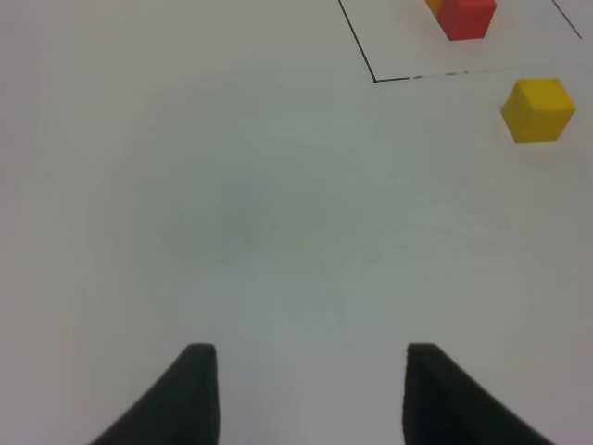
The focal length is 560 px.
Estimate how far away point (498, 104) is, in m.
0.53
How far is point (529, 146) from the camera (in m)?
0.50
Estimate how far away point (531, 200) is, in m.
0.46
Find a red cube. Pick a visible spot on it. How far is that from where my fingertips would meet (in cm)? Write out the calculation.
Where the fingertips would meet: pixel (316, 363), depth ≈ 12.4 cm
Red cube: pixel (464, 19), depth ≈ 57.8 cm
Forward = object depth − fingertip depth = 57.8 − 12.4 = 45.4 cm
Right of the fingertips ≈ 16.3 cm
Down from the fingertips ≈ -24.1 cm
Distance = √(forward² + right² + down²) = √(45.4² + 16.3² + (-24.1)²) = 53.9 cm
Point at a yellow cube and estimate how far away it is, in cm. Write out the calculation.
Position in the image: (538, 110)
Edge pixels: (502, 110), (574, 110)
Apparent span = 574 − 502 = 72 px
Real span ≈ 6.1 cm
Distance = focal length × real span / apparent span = 560 × 6.1 / 72 = 47.4 cm
